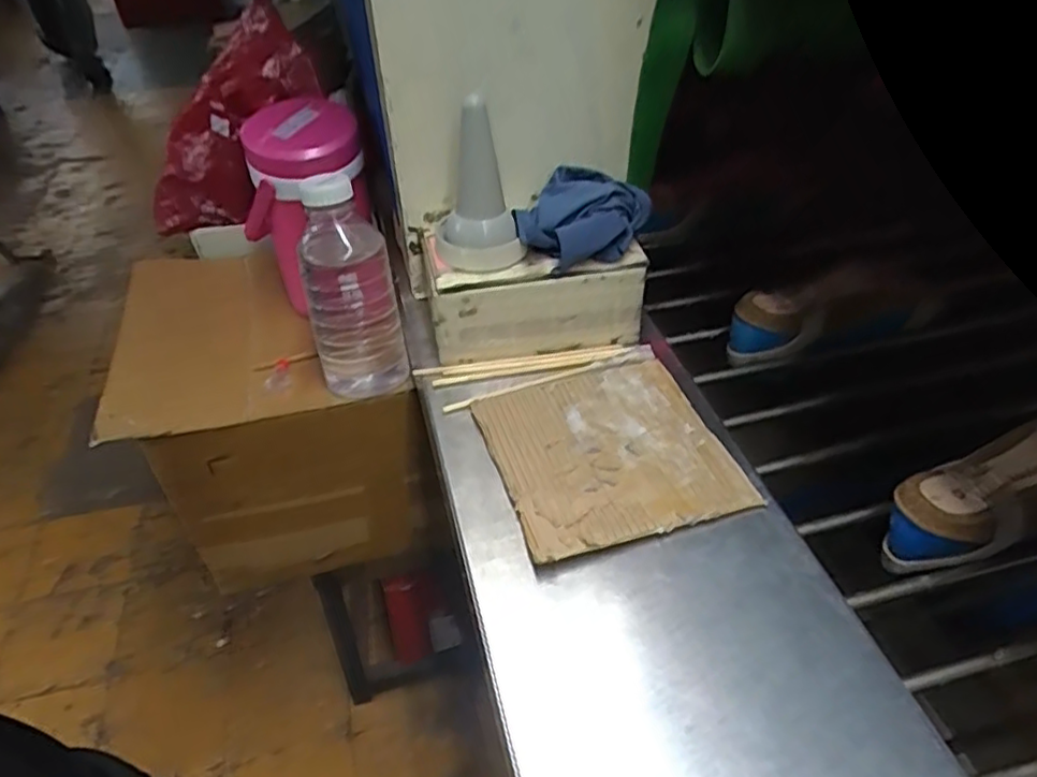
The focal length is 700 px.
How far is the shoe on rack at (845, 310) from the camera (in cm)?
71.9
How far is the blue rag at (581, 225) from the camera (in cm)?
62.8
